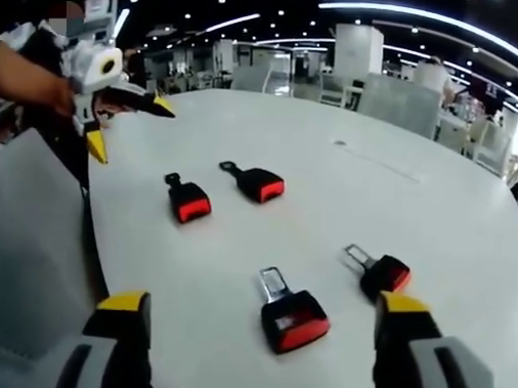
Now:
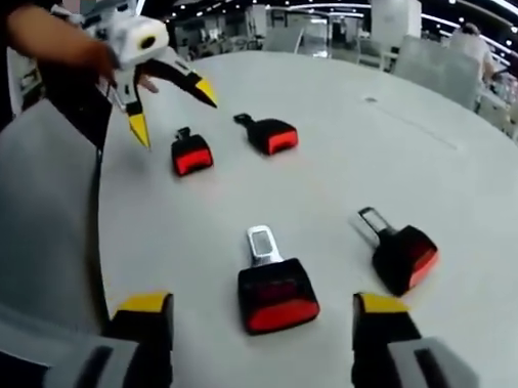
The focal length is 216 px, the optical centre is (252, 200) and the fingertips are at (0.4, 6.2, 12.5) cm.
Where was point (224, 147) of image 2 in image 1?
[217, 196]
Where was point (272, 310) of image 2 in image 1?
[293, 332]
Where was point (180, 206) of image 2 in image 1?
[187, 252]
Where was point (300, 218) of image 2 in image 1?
[297, 258]
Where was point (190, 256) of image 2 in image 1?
[209, 297]
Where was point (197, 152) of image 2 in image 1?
[196, 201]
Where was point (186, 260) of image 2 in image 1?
[206, 300]
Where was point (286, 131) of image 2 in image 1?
[274, 181]
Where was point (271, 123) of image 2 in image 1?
[259, 173]
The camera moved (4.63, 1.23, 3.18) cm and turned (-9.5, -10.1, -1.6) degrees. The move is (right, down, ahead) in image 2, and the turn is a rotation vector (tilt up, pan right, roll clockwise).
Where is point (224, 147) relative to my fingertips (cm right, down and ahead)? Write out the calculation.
Same point in image 1: (217, 196)
Lens distortion: small
Corrected for the turn = (217, 196) rotated by (9.5, 10.1, 1.6) degrees = (256, 159)
Disparity in x = 256 − 224 = 32 px
Pixels from centre = 256 − 252 = 4 px
Depth = (focal length × move right − pixels from centre × move ahead) ÷ disparity = (216 × 4.63 − 4 × 3.18) ÷ 32 = (1000.08 − 12.72) ÷ 32 = 987.36 ÷ 32 = 30.9 cm
Right of the camera = (x − centre x) × depth ÷ focal length = (224 − 252) × 30.9 ÷ 216 = -4.0 cm
Down from the camera = (y − centre y) × depth ÷ focal length = (147 − 200) × 30.9 ÷ 216 = -7.6 cm
From the fingertips = (right, down, depth) − fingertips = (-4.0, -7.6, 30.9) − (0.4, 6.2, 12.5) = (-4.4, -13.8, 18.4) cm
If I closed now, would that point be between the fingertips? no
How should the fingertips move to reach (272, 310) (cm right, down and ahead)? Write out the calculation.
Same point in image 1: (293, 332)
Lens distortion: too large to triangulate
Estimated depth ≈ 12.0 cm
Right of the camera ≈ 1.2 cm
Down from the camera ≈ 6.8 cm
From the fingertips = (right, down, depth) − fingertips = (1.2, 6.8, 12.0) − (0.4, 6.2, 12.5) = (0.8, 0.6, -0.5) cm
If I closed now, would that point be between the fingertips? yes
